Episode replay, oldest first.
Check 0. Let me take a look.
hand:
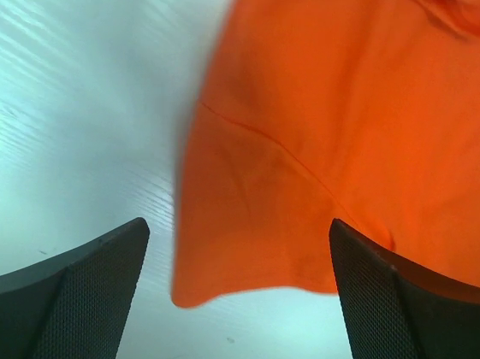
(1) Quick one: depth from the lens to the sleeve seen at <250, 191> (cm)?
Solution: 20.4 cm.
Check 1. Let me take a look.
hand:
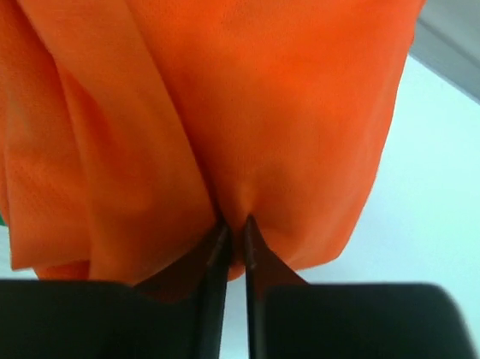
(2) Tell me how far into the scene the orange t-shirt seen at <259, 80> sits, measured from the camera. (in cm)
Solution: 12.3 cm.
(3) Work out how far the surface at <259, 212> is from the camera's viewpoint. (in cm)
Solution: 13.5 cm.
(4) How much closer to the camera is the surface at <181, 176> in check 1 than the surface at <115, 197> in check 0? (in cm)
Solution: 6.7 cm.
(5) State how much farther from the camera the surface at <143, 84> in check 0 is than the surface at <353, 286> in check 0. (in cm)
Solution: 5.1 cm.
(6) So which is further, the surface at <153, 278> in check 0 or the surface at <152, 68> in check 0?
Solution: The surface at <153, 278> in check 0.
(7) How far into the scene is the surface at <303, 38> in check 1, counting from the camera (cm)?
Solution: 13.1 cm.
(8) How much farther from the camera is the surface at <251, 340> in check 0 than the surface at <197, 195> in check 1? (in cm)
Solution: 15.9 cm.
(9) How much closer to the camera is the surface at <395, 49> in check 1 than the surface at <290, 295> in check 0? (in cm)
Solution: 12.4 cm.
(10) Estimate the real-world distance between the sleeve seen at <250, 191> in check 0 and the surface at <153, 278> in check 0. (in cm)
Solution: 8.6 cm.
